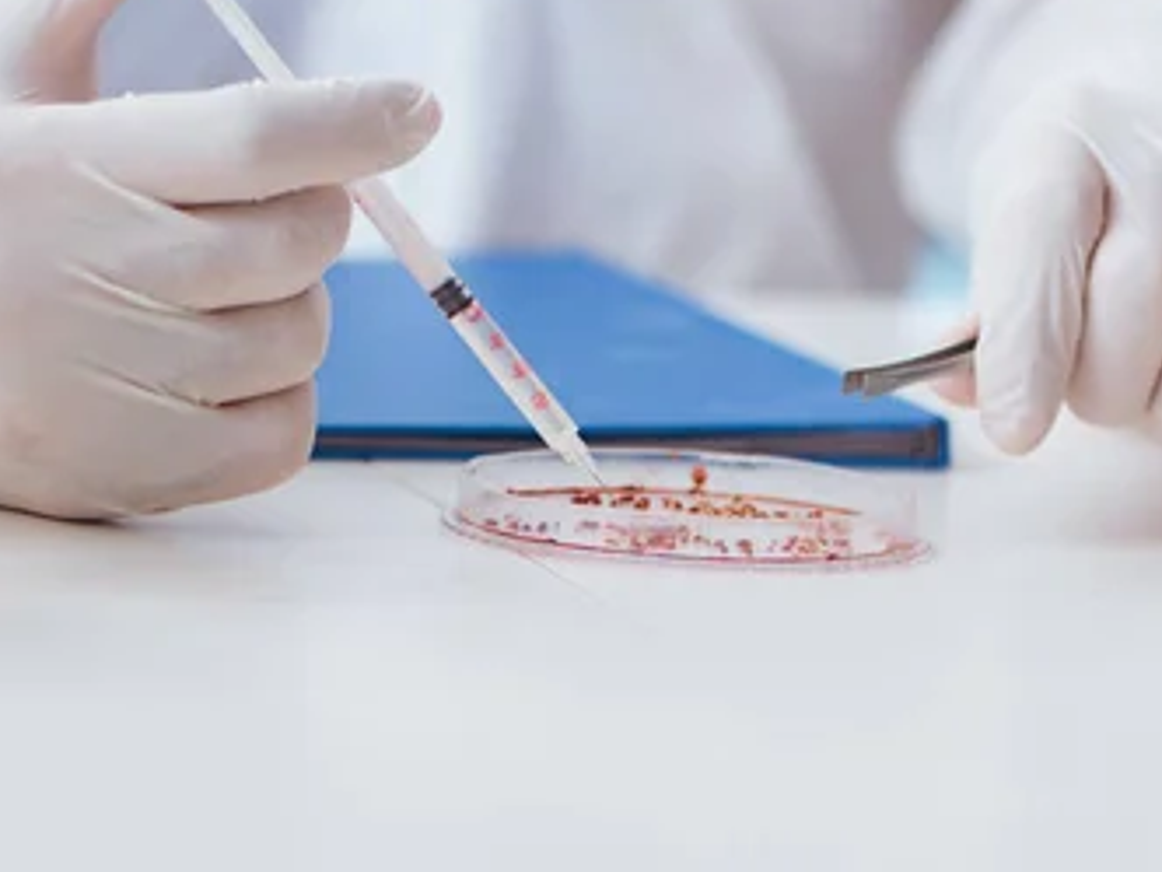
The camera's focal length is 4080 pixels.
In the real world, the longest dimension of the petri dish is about 9.1 cm.
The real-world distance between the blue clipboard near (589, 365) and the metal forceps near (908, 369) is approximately 13.3 cm.
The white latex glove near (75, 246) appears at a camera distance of 74.8 cm.
